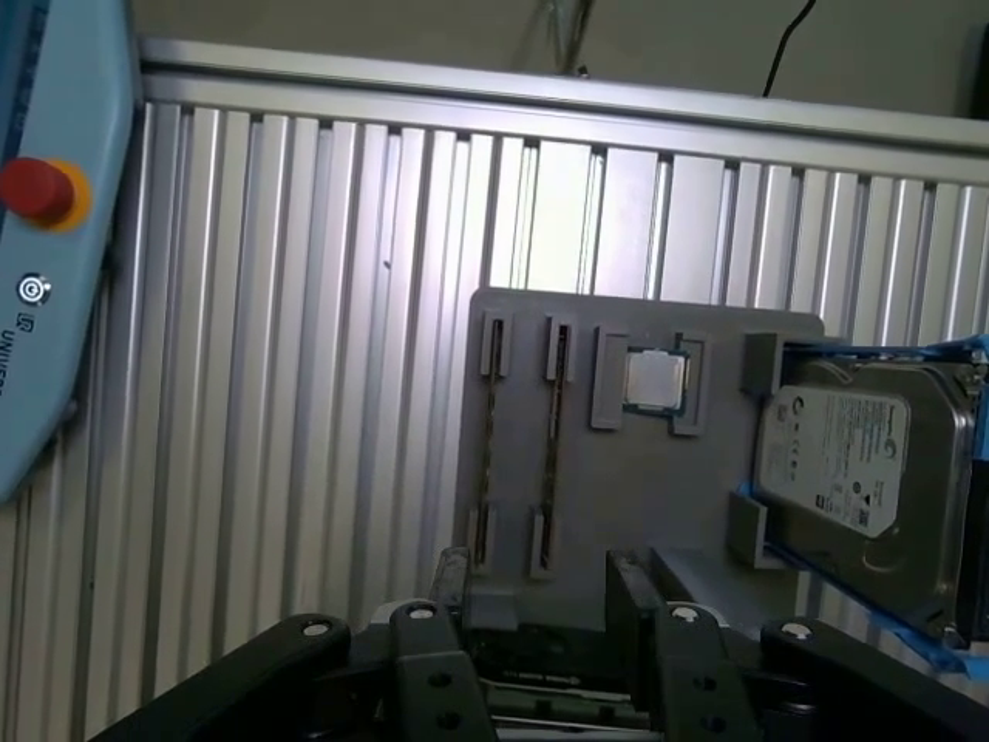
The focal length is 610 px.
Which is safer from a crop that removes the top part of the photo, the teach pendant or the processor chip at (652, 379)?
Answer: the processor chip
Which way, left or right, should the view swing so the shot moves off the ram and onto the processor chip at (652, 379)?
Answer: right
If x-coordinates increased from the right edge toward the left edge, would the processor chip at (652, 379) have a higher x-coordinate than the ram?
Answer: no
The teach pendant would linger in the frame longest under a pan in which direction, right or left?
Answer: left
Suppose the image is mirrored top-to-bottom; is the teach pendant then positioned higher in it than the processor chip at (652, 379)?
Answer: no
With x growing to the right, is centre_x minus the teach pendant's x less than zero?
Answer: no
